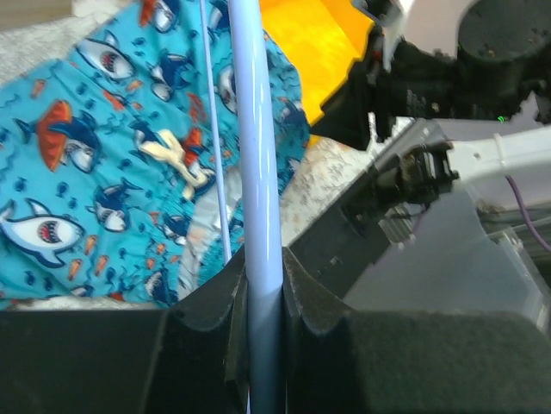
Taking the point at column 302, row 55 as the closer one, how much farther is the point at column 470, row 258 (cm)? Tell me briefly. 10.9 centimetres behind.
What distance separates the point at column 53, row 234 from the camera (cm)? Tell me briefly. About 33.4 centimetres.
How much distance separates the camera from the point at column 516, row 172 (cm)? Tell me briefly. Somewhere near 46.3 centimetres.
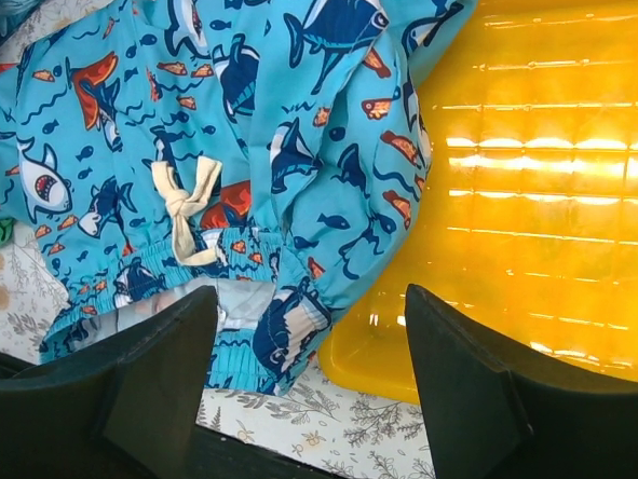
Taking the point at column 421, row 169 as the closer one, how much farther is the point at column 60, row 45 (cm)? Tell me briefly. 14.6 centimetres behind.
What distance separates the point at column 572, row 219 from the camera (cm)? Tell me briefly. About 25.5 centimetres.
How much distance separates the camera from the point at column 127, row 231 (cm)? Tell me briefly. Somewhere near 35.6 centimetres.
